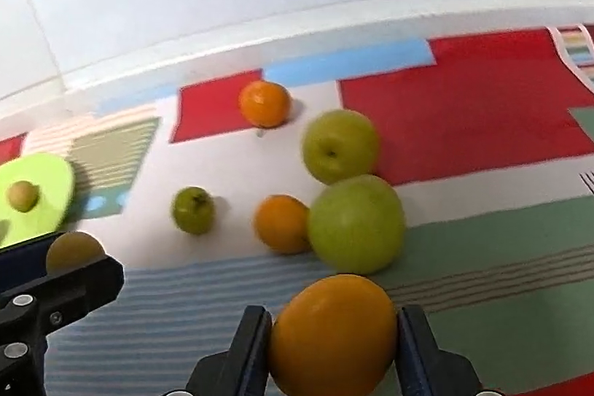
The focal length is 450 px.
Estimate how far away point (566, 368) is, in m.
0.172
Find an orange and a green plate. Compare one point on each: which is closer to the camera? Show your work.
Orange: pixel (331, 344), depth ≈ 10.4 cm
Green plate: pixel (44, 170), depth ≈ 35.5 cm
Compare the depths: 10.4 < 35.5
Closer: orange
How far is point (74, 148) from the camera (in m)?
0.406
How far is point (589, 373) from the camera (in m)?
0.167
